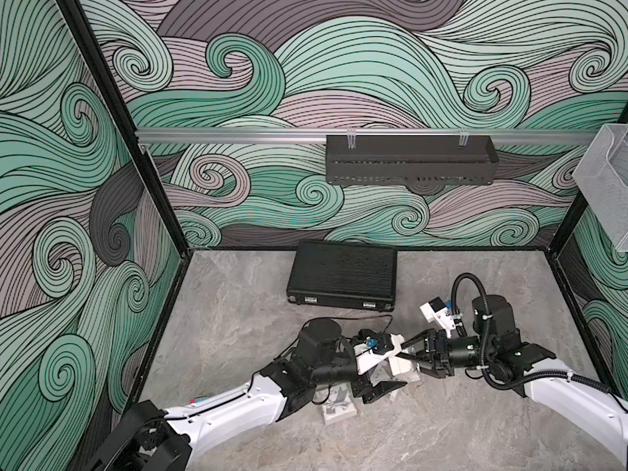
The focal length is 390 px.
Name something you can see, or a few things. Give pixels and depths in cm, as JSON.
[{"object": "black ribbed hard case", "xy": [375, 267], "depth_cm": 115.0}, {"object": "black corner frame post", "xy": [180, 245], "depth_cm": 123.7}]
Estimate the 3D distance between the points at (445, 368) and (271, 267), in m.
0.664
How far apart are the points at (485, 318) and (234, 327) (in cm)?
67.5
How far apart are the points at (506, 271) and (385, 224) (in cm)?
39.4
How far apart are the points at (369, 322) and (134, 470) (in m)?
0.692
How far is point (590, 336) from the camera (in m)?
1.091
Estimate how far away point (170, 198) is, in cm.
114.2
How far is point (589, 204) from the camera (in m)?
0.952
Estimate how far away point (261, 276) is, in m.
1.177
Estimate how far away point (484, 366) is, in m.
0.660
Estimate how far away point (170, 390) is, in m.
0.936
